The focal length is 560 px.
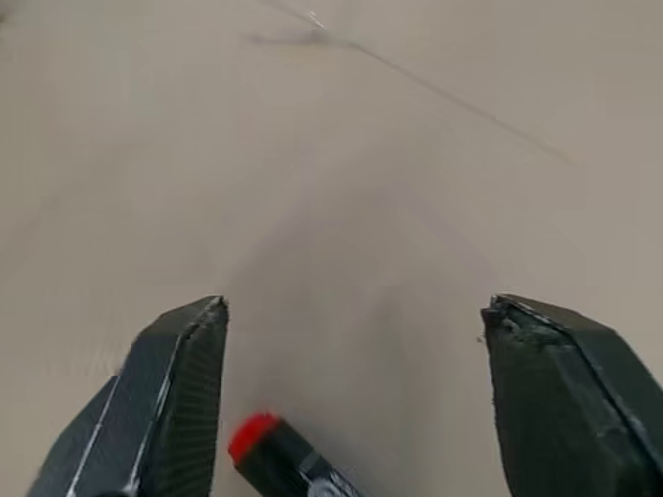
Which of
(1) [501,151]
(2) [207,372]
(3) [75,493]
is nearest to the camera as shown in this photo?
(3) [75,493]

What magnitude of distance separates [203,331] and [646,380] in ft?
0.19

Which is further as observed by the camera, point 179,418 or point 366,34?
point 366,34

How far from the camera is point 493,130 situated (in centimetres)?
17.2

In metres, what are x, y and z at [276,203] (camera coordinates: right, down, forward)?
(-0.015, -0.012, 0.147)

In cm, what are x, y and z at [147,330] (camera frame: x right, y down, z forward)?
(-2.6, 1.1, 7.6)

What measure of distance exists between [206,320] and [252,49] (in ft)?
0.40

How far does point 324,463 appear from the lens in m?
0.11

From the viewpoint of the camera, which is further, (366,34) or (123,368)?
(366,34)

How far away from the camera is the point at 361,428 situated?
0.12 meters

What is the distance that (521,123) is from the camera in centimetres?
17.5

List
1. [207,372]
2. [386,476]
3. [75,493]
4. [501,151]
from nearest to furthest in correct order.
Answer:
[75,493] < [207,372] < [386,476] < [501,151]

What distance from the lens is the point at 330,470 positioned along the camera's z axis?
113 mm

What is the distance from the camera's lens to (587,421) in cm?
6.4

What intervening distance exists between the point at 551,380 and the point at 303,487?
5.9 centimetres

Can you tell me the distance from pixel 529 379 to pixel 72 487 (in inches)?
2.40

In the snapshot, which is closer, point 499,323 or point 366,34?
point 499,323

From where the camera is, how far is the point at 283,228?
143 millimetres

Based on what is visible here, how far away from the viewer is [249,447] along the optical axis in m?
0.11

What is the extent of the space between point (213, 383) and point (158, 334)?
15 millimetres

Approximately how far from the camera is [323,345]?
5.03 inches

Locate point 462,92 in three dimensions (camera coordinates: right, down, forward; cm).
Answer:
(4.1, -4.9, 17.8)
